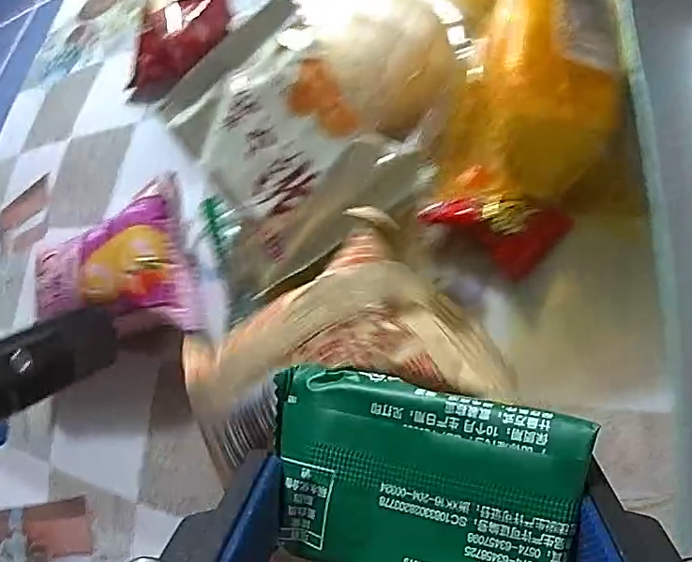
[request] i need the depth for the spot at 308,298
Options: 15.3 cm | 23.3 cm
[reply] 15.3 cm
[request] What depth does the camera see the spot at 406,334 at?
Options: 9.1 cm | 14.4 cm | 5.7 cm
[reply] 14.4 cm
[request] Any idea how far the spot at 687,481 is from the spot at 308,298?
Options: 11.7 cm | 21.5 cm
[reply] 11.7 cm
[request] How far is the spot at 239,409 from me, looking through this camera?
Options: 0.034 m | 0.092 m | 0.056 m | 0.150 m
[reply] 0.150 m
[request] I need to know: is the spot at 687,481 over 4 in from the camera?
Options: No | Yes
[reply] Yes
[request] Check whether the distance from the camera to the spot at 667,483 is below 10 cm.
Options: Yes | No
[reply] No
